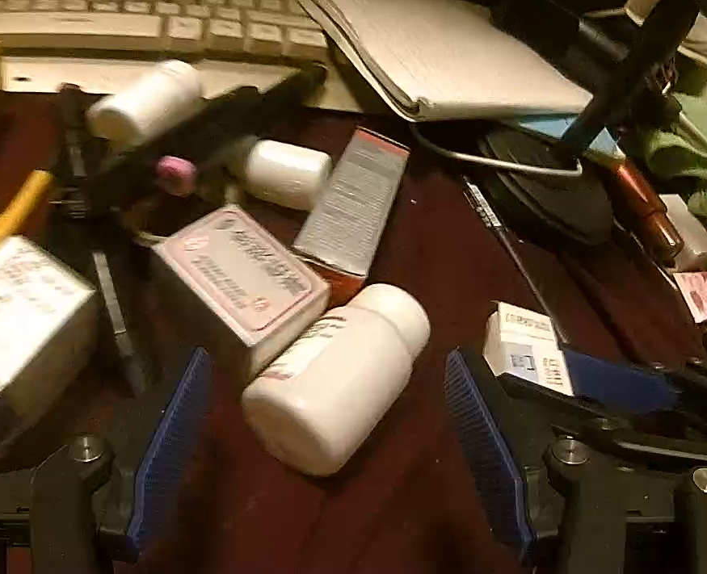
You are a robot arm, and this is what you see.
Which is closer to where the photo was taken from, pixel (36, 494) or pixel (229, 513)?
Of pixel (36, 494) and pixel (229, 513), the shallower in depth is pixel (36, 494).
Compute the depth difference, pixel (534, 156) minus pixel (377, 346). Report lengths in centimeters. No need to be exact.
Relative to the camera, pixel (534, 156) is deeper than pixel (377, 346) by 12 cm.
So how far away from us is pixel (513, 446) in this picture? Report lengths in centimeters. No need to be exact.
In this image, the depth of pixel (513, 446) is roughly 8 cm.
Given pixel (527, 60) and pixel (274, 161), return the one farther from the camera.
Given pixel (527, 60) and pixel (274, 161), the farther one from the lens is pixel (527, 60).
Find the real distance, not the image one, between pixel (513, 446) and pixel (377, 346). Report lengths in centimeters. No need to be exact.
The direct distance between pixel (513, 446) and pixel (377, 346) works out to 6 cm.
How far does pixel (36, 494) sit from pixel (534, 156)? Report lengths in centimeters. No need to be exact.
The distance from pixel (534, 156) to pixel (36, 494) is 27 cm.
